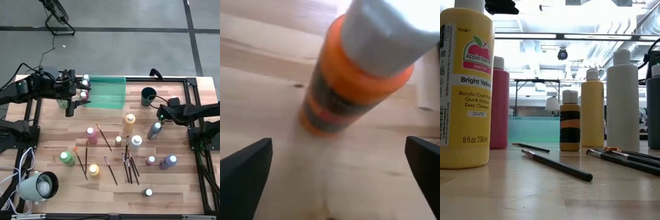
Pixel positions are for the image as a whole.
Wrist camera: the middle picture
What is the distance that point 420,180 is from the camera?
9.5cm

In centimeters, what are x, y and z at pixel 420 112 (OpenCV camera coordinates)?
(7.4, 0.2, 16.4)

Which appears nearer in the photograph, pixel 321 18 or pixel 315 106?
pixel 315 106

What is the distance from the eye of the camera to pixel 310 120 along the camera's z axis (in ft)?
0.389

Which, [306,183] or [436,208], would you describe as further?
[306,183]

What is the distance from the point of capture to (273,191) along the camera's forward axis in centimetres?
11.7

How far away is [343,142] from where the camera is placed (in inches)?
5.47

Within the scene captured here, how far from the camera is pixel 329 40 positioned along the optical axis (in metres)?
0.069

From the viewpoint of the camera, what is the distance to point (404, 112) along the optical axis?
0.526 feet

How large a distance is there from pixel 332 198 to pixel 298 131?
0.158ft

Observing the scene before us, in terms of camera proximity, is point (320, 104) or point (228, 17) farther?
point (228, 17)

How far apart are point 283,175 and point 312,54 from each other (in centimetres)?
9.3

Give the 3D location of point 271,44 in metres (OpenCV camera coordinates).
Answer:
(-0.045, -0.050, 0.152)

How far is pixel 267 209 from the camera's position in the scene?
0.113 meters

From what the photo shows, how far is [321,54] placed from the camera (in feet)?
0.253

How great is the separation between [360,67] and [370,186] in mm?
96

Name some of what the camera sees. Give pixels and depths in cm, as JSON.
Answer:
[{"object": "upright white-capped orange bottle", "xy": [354, 79], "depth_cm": 6.7}]

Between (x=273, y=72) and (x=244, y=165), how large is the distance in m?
0.086
